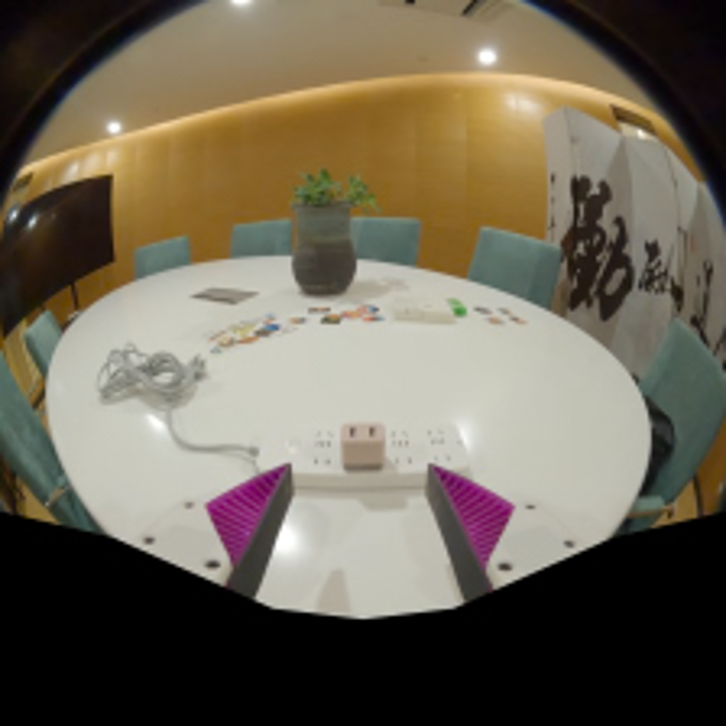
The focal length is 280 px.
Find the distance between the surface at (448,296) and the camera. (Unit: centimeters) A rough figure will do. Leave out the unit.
86
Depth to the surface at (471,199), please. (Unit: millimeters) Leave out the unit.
2183
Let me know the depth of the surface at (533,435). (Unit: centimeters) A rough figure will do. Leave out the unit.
34
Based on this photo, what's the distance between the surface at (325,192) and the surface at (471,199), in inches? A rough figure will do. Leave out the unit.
84
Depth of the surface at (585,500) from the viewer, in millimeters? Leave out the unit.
228
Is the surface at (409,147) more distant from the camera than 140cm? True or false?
True.
